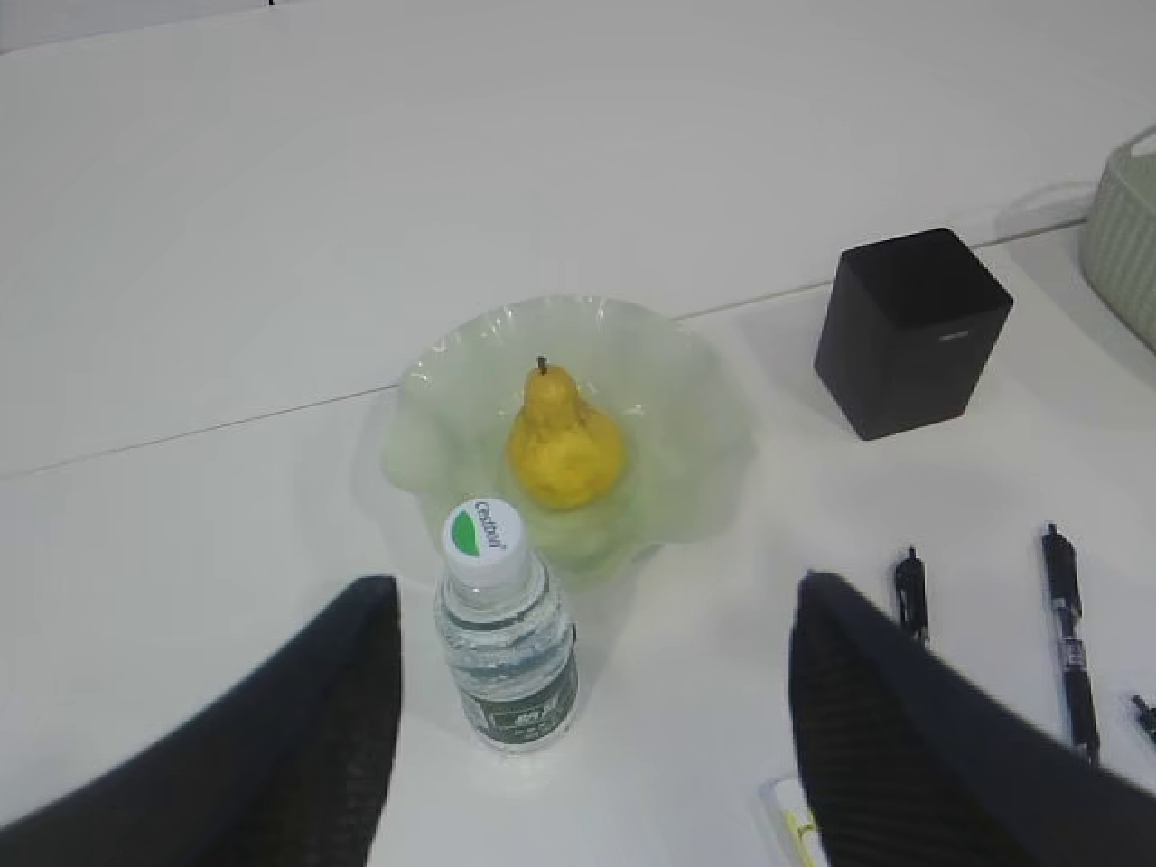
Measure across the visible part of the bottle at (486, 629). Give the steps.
Physical span ≈ 5.2 cm
Edges: (444, 644), (562, 605)
Span in the image = √((562 - 444)² + (644 - 605)²) = 124 px
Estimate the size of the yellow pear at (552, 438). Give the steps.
Physical span ≈ 7.1 cm
Edges: (523, 407), (604, 494)
Span in the image = √((604 - 523)² + (494 - 407)²) = 119 px
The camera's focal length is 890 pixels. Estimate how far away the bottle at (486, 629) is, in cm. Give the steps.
Depth = focal length · physical span / span in the image = 890 · 5.2 / 124 = 37.3 cm
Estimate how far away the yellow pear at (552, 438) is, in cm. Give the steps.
Depth = focal length · physical span / span in the image = 890 · 7.1 / 119 = 53.1 cm
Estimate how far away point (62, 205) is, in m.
0.780
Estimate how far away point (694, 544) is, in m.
0.534
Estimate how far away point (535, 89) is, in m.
0.867
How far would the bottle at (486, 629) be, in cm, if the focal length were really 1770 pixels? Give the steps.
Depth = focal length · physical span / span in the image = 1770 · 5.2 / 124 = 74.2 cm
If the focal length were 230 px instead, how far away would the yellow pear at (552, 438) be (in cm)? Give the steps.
Depth = focal length · physical span / span in the image = 230 · 7.1 / 119 = 13.7 cm
